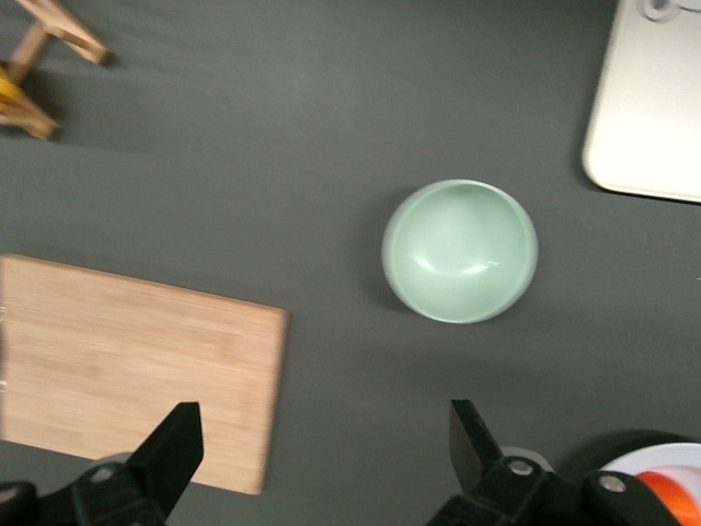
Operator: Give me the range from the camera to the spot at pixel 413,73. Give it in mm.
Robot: 416 millimetres
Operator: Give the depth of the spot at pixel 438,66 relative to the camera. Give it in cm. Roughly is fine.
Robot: 41 centimetres
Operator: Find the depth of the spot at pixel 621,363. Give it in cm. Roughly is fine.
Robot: 46 centimetres
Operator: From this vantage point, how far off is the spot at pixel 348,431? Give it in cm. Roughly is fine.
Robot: 50 centimetres
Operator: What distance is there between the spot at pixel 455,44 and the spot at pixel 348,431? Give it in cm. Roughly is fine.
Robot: 43 centimetres
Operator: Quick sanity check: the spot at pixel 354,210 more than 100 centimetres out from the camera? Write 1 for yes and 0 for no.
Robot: 0
